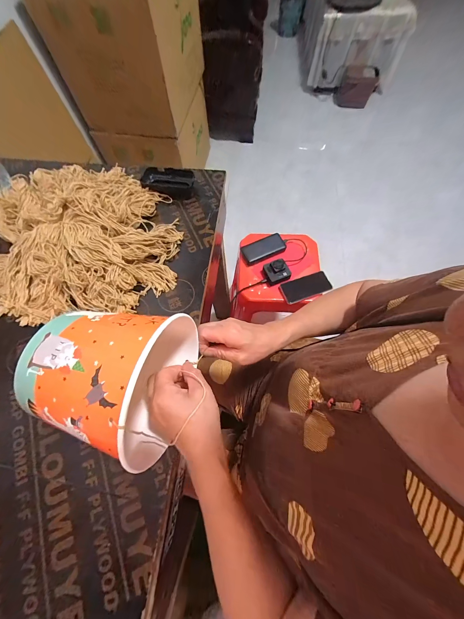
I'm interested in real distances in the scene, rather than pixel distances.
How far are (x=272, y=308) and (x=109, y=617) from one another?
2.315 ft

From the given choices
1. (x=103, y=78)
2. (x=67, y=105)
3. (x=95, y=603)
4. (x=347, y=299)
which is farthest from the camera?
(x=67, y=105)

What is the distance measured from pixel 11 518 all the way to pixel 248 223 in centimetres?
179.2

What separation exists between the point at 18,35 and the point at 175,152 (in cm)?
58.9

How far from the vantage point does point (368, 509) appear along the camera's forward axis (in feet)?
0.54

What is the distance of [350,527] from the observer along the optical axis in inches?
6.64

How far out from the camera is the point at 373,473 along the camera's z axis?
174 millimetres

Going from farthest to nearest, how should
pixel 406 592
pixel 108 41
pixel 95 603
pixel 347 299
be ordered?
1. pixel 108 41
2. pixel 347 299
3. pixel 95 603
4. pixel 406 592

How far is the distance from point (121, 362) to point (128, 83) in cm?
113.0

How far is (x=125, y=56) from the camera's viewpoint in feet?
2.47

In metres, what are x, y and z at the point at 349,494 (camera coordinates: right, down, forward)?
(0.093, 0.147, 0.180)

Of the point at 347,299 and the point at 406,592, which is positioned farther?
the point at 347,299

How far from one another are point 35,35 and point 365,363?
4.381 feet

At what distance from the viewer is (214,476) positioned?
242 mm

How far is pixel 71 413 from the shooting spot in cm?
20.2

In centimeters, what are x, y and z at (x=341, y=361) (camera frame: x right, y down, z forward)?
(12.9, 6.1, 26.6)

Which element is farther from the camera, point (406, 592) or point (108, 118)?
point (108, 118)

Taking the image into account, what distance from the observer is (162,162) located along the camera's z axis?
1209mm

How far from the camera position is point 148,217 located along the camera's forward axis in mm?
445

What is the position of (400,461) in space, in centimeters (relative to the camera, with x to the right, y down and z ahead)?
(12.2, 11.0, 16.5)

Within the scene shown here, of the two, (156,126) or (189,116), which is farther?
(189,116)

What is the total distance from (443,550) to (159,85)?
1254 mm

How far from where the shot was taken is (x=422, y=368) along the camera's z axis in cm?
19.5
